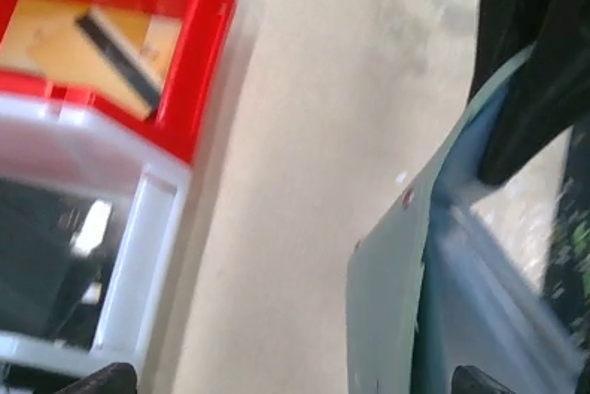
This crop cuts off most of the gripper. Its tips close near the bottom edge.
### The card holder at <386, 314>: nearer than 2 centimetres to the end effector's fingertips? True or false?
false

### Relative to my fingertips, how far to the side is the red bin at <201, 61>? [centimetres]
6.1 centimetres left

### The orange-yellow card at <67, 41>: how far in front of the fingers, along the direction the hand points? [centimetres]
27.5 centimetres

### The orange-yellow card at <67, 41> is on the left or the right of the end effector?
left

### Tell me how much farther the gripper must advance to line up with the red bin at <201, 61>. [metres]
0.235 metres

